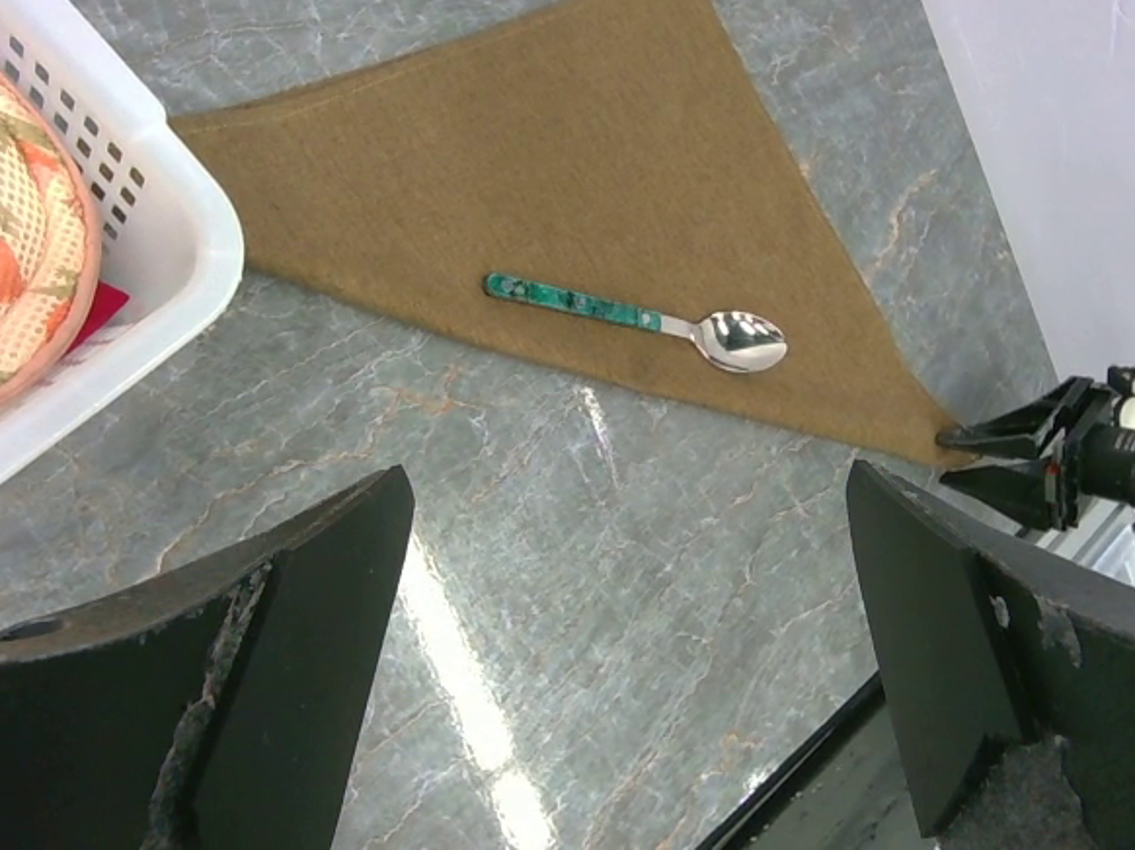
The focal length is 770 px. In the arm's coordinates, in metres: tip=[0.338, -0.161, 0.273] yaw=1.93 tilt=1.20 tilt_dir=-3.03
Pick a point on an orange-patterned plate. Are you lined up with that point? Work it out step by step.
Orange-patterned plate: pixel (49, 221)
Going straight down, the gripper lands at: (334, 538)
Error right in the image ≈ -0.121 m
Error up in the image ≈ 0.101 m
Image right, in the arm's axes = (cos(yaw), sin(yaw)) = (cos(1.93), sin(1.93)) = (-0.352, 0.936)
Image up, in the arm's axes = (-sin(yaw), cos(yaw)) = (-0.936, -0.352)
Move = error right * image right + error up * image up = -0.121 * (-0.352, 0.936) + 0.101 * (-0.936, -0.352) = (-0.052, -0.149) m
New position = tip + move = (0.338, -0.161) + (-0.052, -0.149) = (0.286, -0.310) m
Distance to move = sqrt((-0.052)^2 + (-0.149)^2) = 0.158 m
Lined up (within 0.02 m)? 0.158 >= 0.02, so no
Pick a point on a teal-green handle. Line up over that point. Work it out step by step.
Teal-green handle: pixel (500, 285)
Going straight down, the gripper lands at: (334, 538)
Error right in the image ≈ 0.073 m
Error up in the image ≈ 0.141 m
Image right, in the arm's axes = (cos(yaw), sin(yaw)) = (cos(1.93), sin(1.93)) = (-0.352, 0.936)
Image up, in the arm's axes = (-sin(yaw), cos(yaw)) = (-0.936, -0.352)
Move = error right * image right + error up * image up = 0.073 * (-0.352, 0.936) + 0.141 * (-0.936, -0.352) = (-0.158, 0.019) m
New position = tip + move = (0.338, -0.161) + (-0.158, 0.019) = (0.180, -0.142) m
Distance to move = sqrt((-0.158)^2 + 0.019^2) = 0.159 m
Lined up already (within 0.02 m)? 0.159 >= 0.02, so no
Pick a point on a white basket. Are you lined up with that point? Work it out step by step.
White basket: pixel (170, 225)
Going straight down, the gripper lands at: (334, 538)
Error right in the image ≈ -0.085 m
Error up in the image ≈ 0.103 m
Image right, in the arm's axes = (cos(yaw), sin(yaw)) = (cos(1.93), sin(1.93)) = (-0.352, 0.936)
Image up, in the arm's axes = (-sin(yaw), cos(yaw)) = (-0.936, -0.352)
Move = error right * image right + error up * image up = -0.085 * (-0.352, 0.936) + 0.103 * (-0.936, -0.352) = (-0.066, -0.116) m
New position = tip + move = (0.338, -0.161) + (-0.066, -0.116) = (0.272, -0.277) m
Distance to move = sqrt((-0.066)^2 + (-0.116)^2) = 0.133 m
Lined up (within 0.02 m)? 0.133 >= 0.02, so no
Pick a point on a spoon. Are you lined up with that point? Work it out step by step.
Spoon: pixel (738, 342)
Going straight down, the gripper lands at: (334, 538)
Error right in the image ≈ 0.239 m
Error up in the image ≈ 0.135 m
Image right, in the arm's axes = (cos(yaw), sin(yaw)) = (cos(1.93), sin(1.93)) = (-0.352, 0.936)
Image up, in the arm's axes = (-sin(yaw), cos(yaw)) = (-0.936, -0.352)
Move = error right * image right + error up * image up = 0.239 * (-0.352, 0.936) + 0.135 * (-0.936, -0.352) = (-0.210, 0.176) m
New position = tip + move = (0.338, -0.161) + (-0.210, 0.176) = (0.128, 0.015) m
Distance to move = sqrt((-0.210)^2 + 0.176^2) = 0.274 m
Lined up (within 0.02 m)? 0.274 >= 0.02, so no
